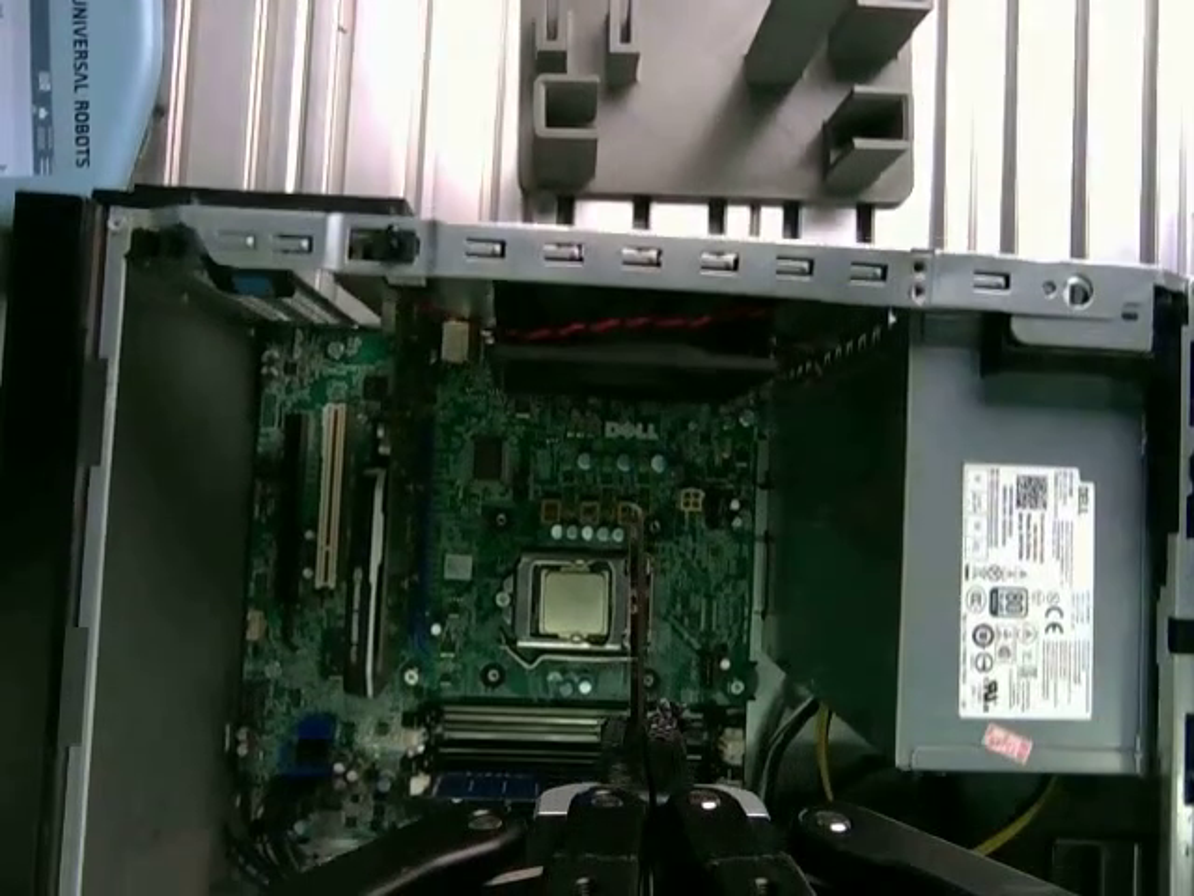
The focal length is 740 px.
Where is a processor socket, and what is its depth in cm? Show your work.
Location: (573, 598)
Opposite edges: (570, 555), (570, 650)
Size in the image = 650 - 555 = 95 px
Physical size ≈ 4.6 cm
Depth = focal length · physical size / size in the image = 740 · 4.6 / 95 = 35.8 cm
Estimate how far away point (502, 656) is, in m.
0.36
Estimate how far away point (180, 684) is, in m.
0.28
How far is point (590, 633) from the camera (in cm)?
35.8
